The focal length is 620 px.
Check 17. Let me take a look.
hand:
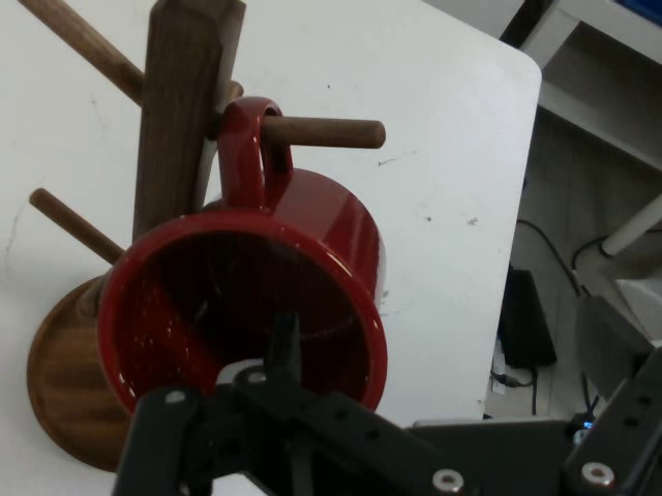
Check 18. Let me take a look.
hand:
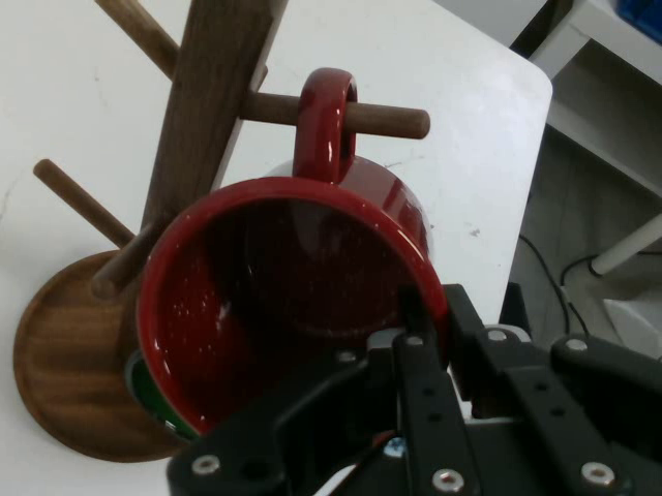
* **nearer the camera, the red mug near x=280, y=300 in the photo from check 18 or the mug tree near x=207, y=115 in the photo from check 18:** the mug tree
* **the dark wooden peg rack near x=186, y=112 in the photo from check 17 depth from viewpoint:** 21.3 cm
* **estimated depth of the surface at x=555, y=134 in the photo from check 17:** 163.1 cm
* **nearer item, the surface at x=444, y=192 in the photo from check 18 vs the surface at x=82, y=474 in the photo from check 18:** the surface at x=82, y=474 in the photo from check 18
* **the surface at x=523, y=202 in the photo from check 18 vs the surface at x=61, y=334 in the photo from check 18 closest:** the surface at x=61, y=334 in the photo from check 18
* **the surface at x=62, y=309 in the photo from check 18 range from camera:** 39.1 cm
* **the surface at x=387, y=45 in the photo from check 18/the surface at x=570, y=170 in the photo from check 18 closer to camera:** the surface at x=387, y=45 in the photo from check 18
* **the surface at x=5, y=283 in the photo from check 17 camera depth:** 42.5 cm
